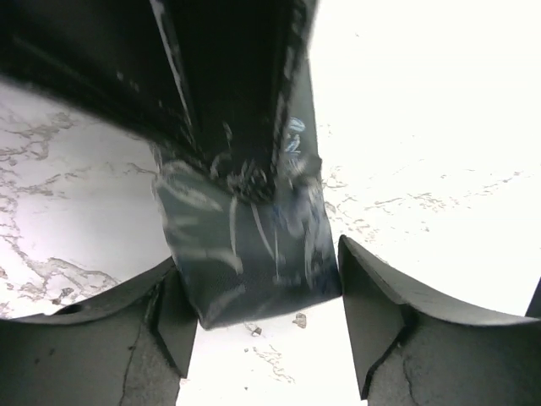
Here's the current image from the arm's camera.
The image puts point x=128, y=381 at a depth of 71 mm.
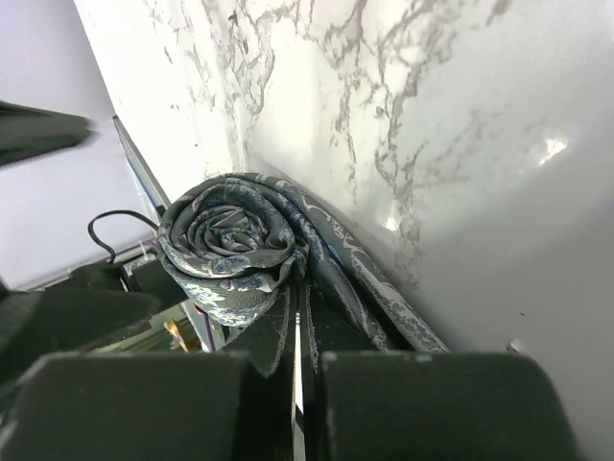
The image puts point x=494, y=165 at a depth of 65 mm.
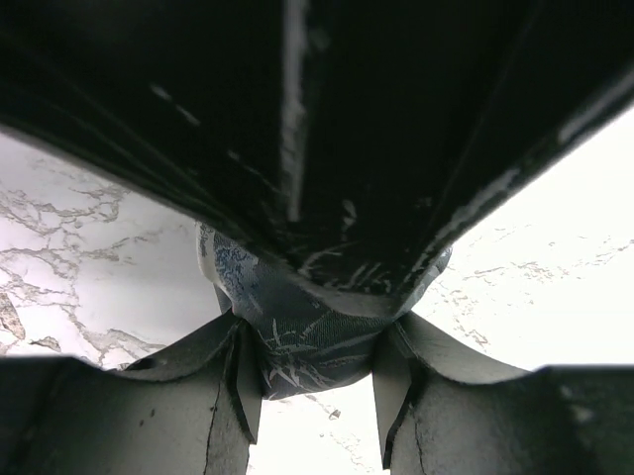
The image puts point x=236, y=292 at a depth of 96 mm.
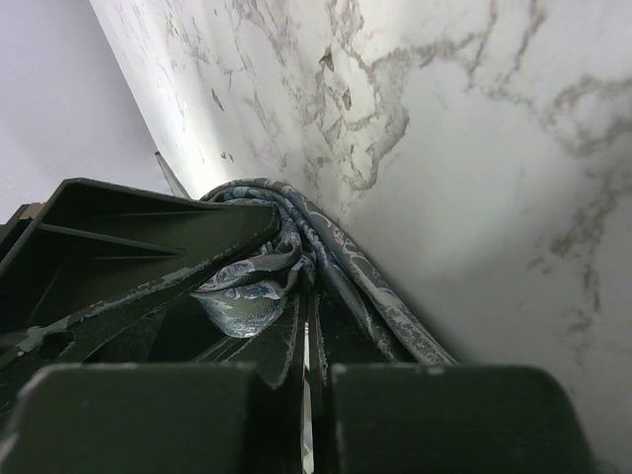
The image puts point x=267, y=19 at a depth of 97 mm.
